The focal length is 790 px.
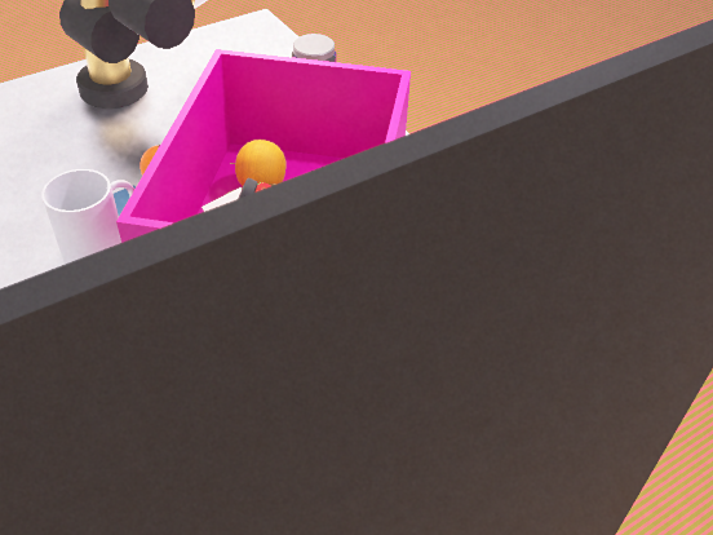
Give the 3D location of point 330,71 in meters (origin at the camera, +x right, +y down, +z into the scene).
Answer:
(-0.040, -0.293, 1.183)

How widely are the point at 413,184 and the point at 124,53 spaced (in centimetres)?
106.1

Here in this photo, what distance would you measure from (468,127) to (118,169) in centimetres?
95.1

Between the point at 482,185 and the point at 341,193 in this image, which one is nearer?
the point at 341,193

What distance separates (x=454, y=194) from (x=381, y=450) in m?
0.24

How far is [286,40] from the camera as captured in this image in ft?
5.10

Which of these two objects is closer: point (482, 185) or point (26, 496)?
point (26, 496)

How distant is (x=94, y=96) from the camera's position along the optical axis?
135.8 cm

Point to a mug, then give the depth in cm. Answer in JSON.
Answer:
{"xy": [85, 222], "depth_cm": 103.7}

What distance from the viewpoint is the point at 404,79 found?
1.16 metres

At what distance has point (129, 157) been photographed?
1.28m

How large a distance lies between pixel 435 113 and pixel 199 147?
6.169ft

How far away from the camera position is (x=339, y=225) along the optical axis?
399mm

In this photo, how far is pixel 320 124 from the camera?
1254mm

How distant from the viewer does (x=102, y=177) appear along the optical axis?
3.524ft

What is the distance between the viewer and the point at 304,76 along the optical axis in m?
1.20

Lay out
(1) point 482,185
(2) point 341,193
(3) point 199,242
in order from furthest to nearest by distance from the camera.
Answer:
1. (1) point 482,185
2. (2) point 341,193
3. (3) point 199,242

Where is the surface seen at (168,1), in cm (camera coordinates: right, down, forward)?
(-28.3, -40.0, 118.8)
